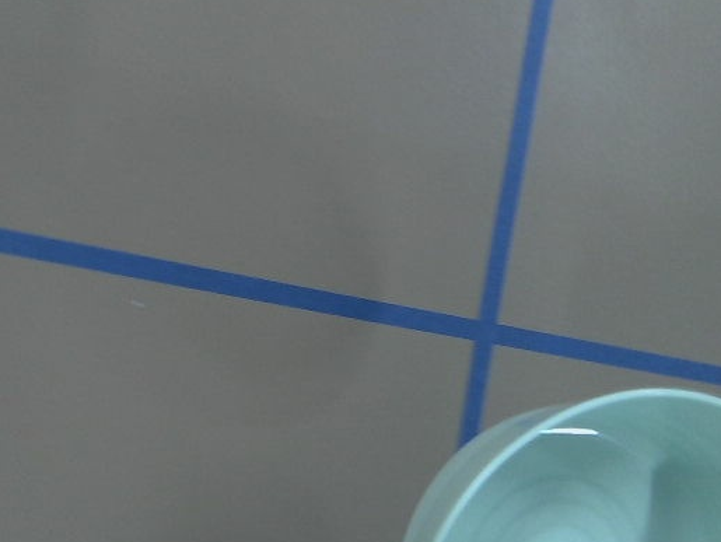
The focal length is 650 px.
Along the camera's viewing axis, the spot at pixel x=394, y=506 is 320 millimetres out.
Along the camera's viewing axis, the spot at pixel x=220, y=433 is 302 millimetres out.
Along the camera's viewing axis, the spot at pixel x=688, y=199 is 361 millimetres out.
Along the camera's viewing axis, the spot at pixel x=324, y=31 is 320 millimetres out.
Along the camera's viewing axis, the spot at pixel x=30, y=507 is 284 millimetres out.
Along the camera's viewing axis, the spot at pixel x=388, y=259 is 323 millimetres out.
